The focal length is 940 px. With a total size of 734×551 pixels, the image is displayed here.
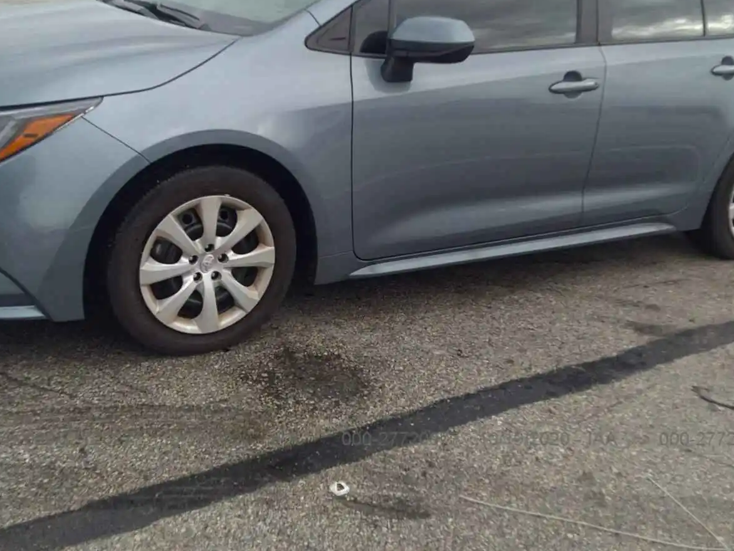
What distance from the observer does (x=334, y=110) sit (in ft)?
10.7

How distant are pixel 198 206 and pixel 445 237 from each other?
108cm

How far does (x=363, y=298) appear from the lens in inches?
157

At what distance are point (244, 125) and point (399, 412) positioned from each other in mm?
1069

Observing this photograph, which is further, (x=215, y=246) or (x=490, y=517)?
(x=215, y=246)

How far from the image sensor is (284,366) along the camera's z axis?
3.34m

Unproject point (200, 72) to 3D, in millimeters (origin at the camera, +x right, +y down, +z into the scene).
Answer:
(-552, -672, 3058)

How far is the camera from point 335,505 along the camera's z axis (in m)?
2.62

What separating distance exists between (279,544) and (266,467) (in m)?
0.34

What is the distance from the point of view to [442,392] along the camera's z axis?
3.26 meters

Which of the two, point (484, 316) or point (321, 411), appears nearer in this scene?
point (321, 411)

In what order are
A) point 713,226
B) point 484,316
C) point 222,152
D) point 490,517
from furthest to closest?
point 713,226 > point 484,316 > point 222,152 > point 490,517

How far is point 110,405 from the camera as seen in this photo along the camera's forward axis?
9.80 ft

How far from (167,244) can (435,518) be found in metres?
1.24

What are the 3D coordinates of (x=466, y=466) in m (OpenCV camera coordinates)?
(0.29, 0.56, 2.85)

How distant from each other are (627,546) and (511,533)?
12.2 inches

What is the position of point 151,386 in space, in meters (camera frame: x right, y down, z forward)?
(-0.71, 0.37, 3.11)

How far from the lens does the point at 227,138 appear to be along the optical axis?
3.05 metres

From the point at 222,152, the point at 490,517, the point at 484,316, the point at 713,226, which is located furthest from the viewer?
the point at 713,226

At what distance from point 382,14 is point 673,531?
1980mm

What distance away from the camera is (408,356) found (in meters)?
3.50

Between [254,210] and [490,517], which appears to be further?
[254,210]

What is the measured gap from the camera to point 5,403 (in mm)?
2932
